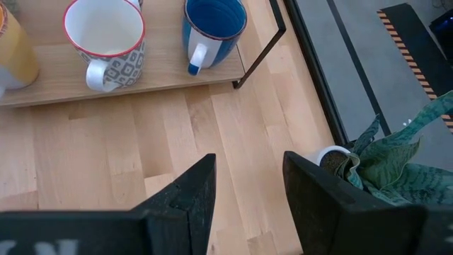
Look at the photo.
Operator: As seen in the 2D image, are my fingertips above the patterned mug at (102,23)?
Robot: no
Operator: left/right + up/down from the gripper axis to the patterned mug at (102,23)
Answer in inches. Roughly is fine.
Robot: 6 in to the left, then 3 in up
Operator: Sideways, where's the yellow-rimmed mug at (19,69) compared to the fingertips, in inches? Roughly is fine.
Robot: 10 in to the left
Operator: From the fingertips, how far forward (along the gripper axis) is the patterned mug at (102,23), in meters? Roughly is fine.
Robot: around 0.20 m
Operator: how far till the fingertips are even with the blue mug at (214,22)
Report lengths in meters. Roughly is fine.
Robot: around 0.29 m
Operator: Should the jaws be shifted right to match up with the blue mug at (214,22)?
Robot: no
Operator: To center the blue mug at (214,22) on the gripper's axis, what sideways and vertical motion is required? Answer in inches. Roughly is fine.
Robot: 1 in to the left, then 3 in up
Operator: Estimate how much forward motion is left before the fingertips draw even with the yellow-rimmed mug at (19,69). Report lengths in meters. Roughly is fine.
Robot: around 0.18 m
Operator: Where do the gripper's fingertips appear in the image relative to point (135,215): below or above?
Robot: above
